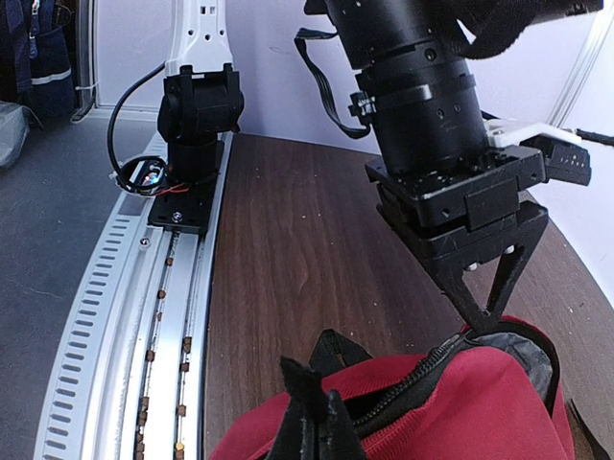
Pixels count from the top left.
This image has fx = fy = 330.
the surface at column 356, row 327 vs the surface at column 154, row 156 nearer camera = The surface at column 356, row 327.
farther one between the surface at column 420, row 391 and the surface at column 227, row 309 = The surface at column 227, row 309.
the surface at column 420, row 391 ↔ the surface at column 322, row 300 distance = 18.4 cm.
